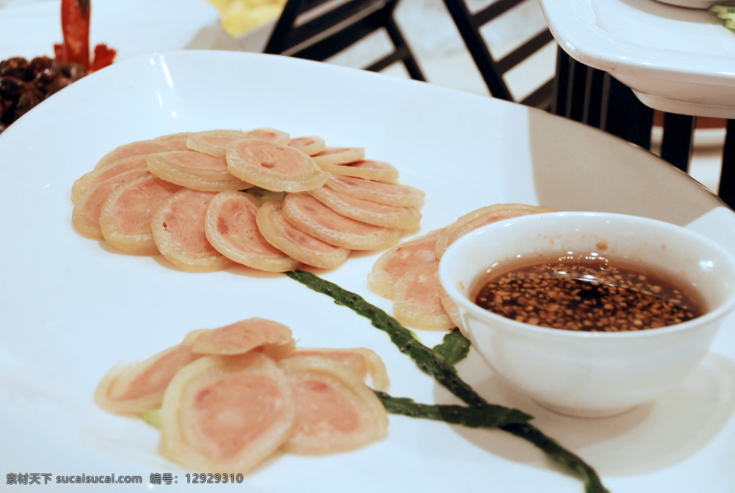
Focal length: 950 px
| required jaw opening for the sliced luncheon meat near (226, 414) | 4.6 cm. |
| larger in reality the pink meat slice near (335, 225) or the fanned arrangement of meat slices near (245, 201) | The fanned arrangement of meat slices. |
